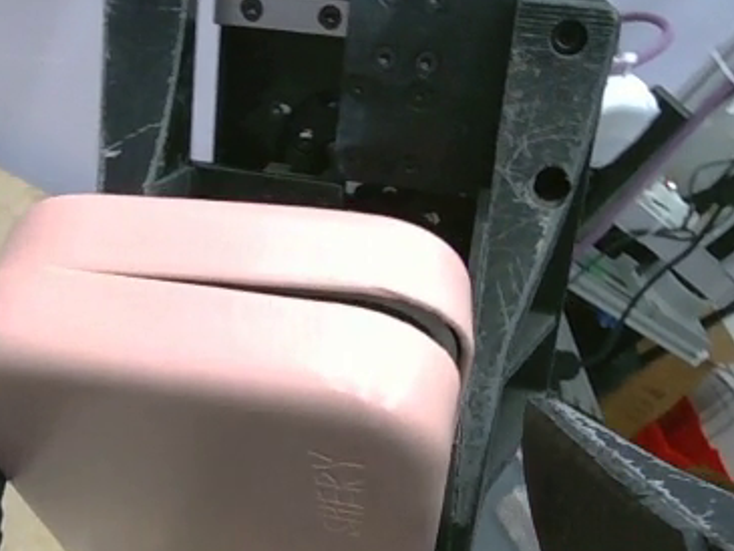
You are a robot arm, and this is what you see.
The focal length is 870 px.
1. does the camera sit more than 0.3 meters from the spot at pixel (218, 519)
no
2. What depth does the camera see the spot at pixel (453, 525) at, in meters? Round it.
Depth: 0.16 meters.
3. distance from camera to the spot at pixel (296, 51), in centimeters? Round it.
Maybe 22 centimeters.
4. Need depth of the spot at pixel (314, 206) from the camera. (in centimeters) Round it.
Approximately 22 centimeters.
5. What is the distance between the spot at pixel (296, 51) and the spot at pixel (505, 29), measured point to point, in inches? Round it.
~2 inches
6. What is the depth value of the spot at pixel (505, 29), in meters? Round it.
0.20 meters from the camera.
